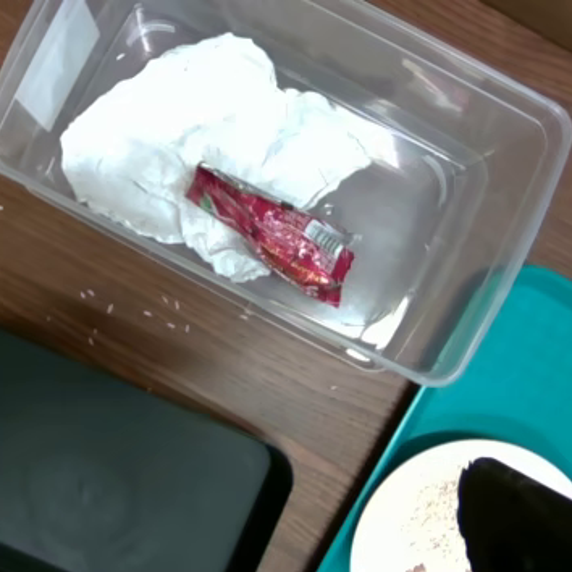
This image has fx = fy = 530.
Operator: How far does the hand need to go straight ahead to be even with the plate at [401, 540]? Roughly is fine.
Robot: about 20 cm
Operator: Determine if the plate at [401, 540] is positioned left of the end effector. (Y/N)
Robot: N
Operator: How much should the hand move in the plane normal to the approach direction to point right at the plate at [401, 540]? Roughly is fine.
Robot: right 14 cm and down 27 cm
